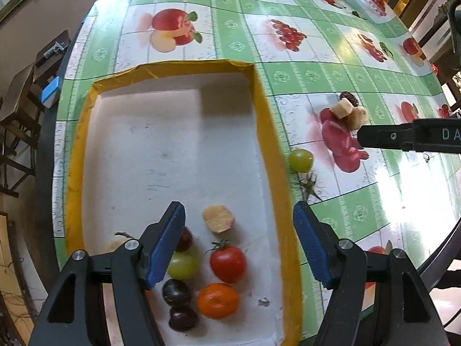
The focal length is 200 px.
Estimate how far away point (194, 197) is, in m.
0.181
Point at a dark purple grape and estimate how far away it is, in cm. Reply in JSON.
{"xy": [175, 292], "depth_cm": 13.2}
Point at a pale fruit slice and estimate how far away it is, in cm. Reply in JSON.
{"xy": [218, 218], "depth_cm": 16.3}
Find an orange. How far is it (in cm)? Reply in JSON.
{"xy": [218, 300], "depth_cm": 12.8}
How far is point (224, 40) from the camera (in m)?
0.265
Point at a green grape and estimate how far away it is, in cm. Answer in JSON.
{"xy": [184, 265], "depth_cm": 14.2}
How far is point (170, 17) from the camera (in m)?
0.238
